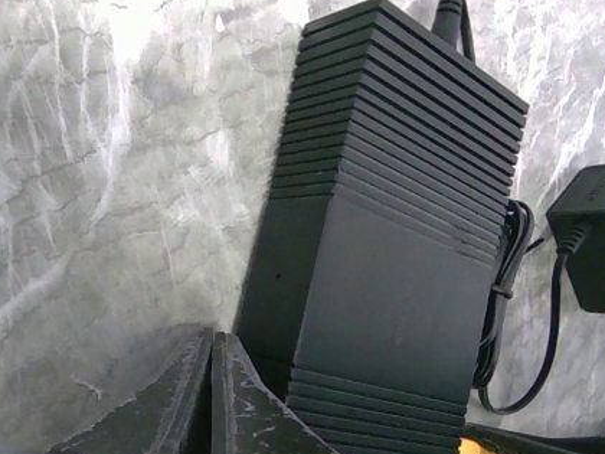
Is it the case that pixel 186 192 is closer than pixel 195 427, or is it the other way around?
pixel 195 427

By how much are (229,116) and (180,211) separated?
0.092ft

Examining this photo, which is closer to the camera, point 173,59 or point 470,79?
point 173,59

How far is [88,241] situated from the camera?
0.133 m

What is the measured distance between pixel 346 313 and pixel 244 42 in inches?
2.89

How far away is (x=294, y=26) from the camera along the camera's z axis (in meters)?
0.172

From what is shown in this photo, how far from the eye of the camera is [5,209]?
0.401 ft

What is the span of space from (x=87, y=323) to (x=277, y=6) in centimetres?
9.6

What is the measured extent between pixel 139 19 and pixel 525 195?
157 millimetres

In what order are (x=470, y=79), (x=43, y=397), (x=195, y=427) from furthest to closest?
(x=470, y=79) → (x=43, y=397) → (x=195, y=427)

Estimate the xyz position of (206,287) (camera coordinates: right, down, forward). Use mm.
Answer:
(-24, 15, 152)

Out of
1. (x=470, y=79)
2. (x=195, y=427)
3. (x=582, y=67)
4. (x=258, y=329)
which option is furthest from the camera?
(x=582, y=67)

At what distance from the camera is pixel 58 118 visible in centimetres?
13.0

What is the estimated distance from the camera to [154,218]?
0.144m

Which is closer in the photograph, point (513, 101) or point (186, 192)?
point (186, 192)

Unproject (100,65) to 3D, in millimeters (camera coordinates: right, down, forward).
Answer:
(-45, -36, 137)

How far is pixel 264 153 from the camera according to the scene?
0.539 feet

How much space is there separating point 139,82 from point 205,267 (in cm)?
4.6

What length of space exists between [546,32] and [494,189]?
10.1 cm

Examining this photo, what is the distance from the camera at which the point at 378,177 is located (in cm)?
15.1

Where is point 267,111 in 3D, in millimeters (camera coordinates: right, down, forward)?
(-10, -30, 165)

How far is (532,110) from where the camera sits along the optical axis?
24.2 centimetres

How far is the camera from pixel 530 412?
0.240m
